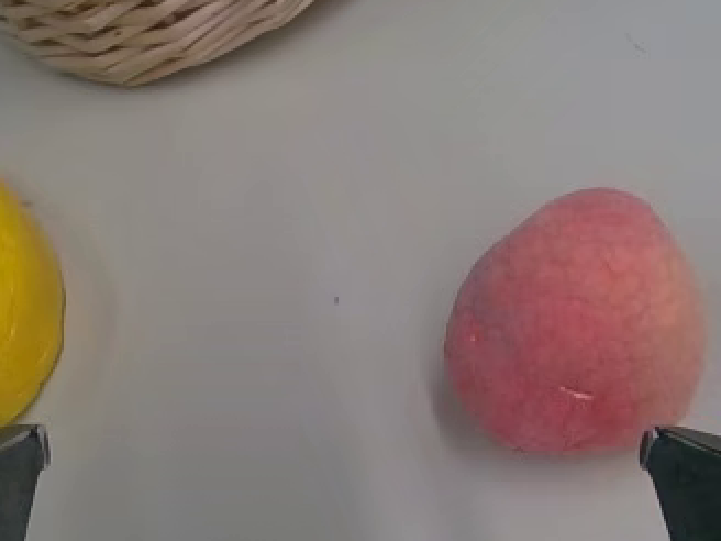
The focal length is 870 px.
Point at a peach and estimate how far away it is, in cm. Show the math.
Position in the image: (574, 333)
Endpoints: (468, 408), (686, 263)
Span in pixels = sqrt((686 - 468)**2 + (408 - 263)**2) = 262 px
Real span ~ 5.6 cm
Distance from the camera = focal length * real span / span in pixels = 870 * 5.6 / 262 = 18.6 cm
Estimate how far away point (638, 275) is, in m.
0.179
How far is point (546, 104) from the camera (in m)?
0.282
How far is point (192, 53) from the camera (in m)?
0.307
